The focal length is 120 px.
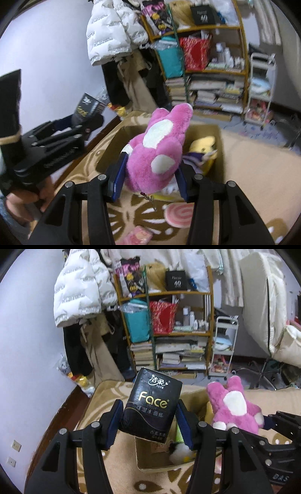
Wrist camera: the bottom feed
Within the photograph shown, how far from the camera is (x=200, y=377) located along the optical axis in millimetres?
1022

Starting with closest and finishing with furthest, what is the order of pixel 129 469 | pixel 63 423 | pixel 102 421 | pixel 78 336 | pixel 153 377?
pixel 102 421 < pixel 153 377 < pixel 129 469 < pixel 78 336 < pixel 63 423

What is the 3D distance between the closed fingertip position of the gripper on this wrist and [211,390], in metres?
0.097

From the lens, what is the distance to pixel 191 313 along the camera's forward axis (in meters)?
0.821

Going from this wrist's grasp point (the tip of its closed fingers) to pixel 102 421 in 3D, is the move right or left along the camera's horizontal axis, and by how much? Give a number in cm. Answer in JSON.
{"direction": "left", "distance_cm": 3.6}

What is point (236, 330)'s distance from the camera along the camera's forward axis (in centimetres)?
66.1

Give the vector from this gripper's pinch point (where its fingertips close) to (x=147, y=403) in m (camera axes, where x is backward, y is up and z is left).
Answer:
(0.031, 0.007, 0.001)

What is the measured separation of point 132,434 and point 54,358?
107.4 cm

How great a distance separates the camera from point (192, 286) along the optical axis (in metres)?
0.631

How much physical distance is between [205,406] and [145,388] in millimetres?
246

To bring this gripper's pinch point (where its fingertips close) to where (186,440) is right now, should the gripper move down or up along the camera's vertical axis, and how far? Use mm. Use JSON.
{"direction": "down", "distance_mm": 18}

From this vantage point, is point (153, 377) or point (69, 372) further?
point (69, 372)

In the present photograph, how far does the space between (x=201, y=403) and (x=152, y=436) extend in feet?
0.744

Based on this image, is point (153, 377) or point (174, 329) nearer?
point (153, 377)

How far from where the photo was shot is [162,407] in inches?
3.98

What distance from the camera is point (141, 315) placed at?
0.732 meters

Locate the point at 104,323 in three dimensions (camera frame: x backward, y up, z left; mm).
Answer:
(-830, 390, 359)

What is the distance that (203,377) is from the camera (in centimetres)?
101.5

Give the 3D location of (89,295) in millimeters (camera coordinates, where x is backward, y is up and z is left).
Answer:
(-473, 420, 326)

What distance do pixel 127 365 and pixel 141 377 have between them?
103.3 cm

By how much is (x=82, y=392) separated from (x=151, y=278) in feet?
4.138

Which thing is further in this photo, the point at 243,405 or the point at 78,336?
the point at 78,336

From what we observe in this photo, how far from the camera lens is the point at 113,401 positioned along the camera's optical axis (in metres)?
0.421

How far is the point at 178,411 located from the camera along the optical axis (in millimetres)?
103

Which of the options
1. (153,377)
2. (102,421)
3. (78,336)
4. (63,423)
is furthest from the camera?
(63,423)

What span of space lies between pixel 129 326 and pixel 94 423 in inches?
32.73

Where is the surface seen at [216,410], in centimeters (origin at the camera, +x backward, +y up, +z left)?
(-13.4, -5.4, -9.4)
